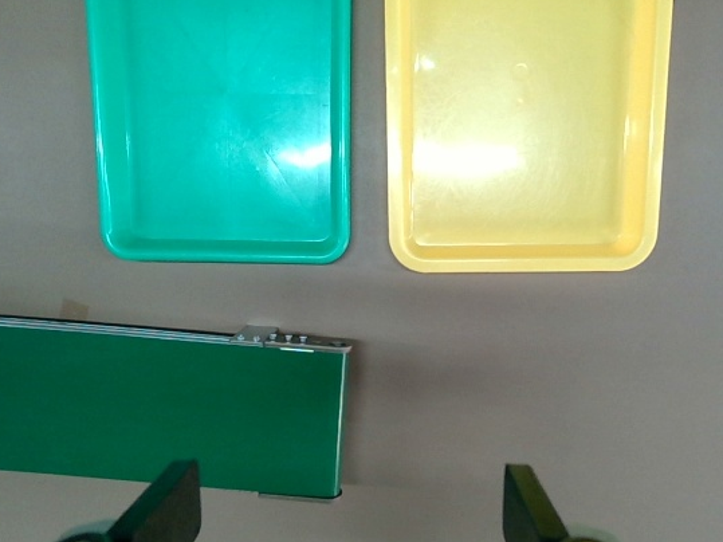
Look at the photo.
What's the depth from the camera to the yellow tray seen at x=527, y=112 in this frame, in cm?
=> Approximately 51 centimetres
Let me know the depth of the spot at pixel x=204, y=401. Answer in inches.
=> Approximately 20 inches
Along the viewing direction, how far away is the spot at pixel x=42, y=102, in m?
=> Approximately 0.55 metres
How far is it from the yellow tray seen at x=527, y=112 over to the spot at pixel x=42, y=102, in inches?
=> Approximately 19 inches
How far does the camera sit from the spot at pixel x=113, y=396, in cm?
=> Approximately 51 centimetres
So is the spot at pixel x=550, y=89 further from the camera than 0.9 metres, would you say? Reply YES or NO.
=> NO
